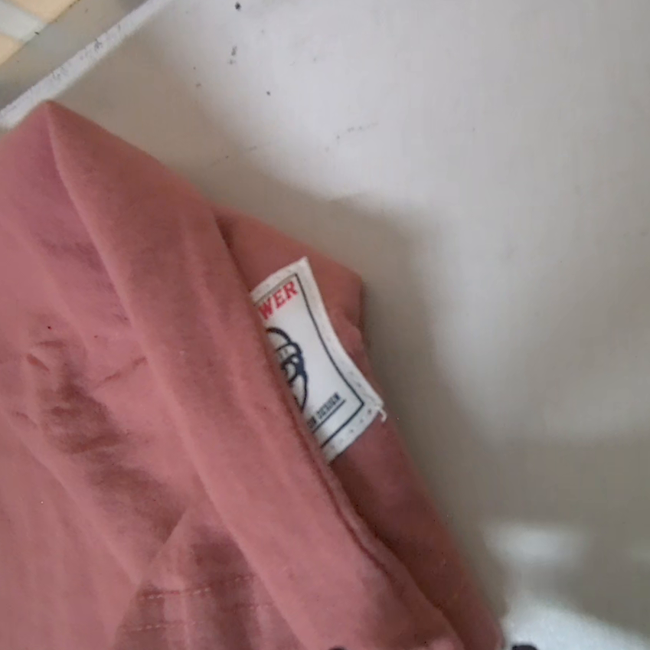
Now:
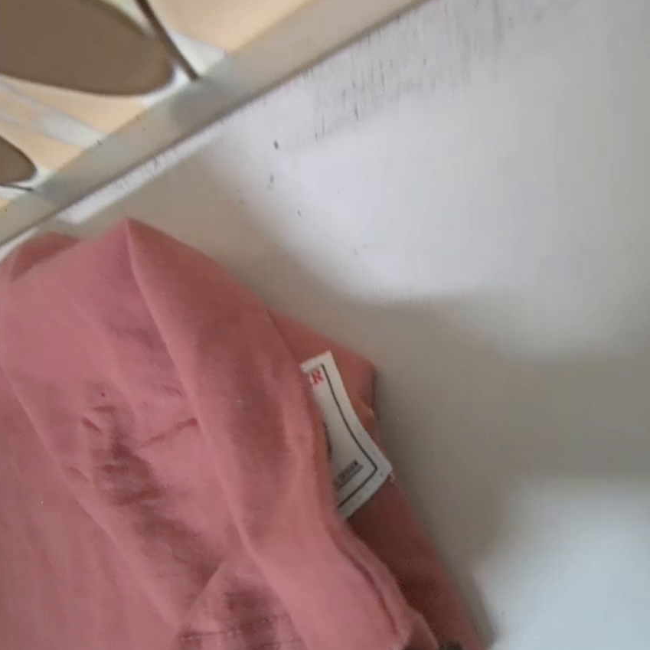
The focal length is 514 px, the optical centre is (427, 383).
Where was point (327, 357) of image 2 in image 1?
[302, 267]
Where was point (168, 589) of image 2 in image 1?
[130, 545]
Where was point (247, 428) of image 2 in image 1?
[203, 352]
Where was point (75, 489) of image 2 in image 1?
[21, 435]
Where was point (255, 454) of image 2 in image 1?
[213, 384]
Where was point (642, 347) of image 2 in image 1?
out of view
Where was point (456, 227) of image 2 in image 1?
[465, 95]
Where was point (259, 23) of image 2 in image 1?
out of view
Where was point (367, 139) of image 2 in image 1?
out of view
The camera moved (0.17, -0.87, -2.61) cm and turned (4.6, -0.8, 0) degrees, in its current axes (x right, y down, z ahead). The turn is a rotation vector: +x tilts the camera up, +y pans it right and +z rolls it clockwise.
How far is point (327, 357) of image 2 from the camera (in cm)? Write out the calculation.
Match in image 1: (302, 267)
Lens distortion: small, but non-square pixels can throw off triangulation
Depth by eye: about 14.1 cm
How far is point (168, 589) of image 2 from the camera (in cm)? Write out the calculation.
Match in image 1: (130, 545)
Lens distortion: small, but non-square pixels can throw off triangulation
Depth by eye: about 18.2 cm
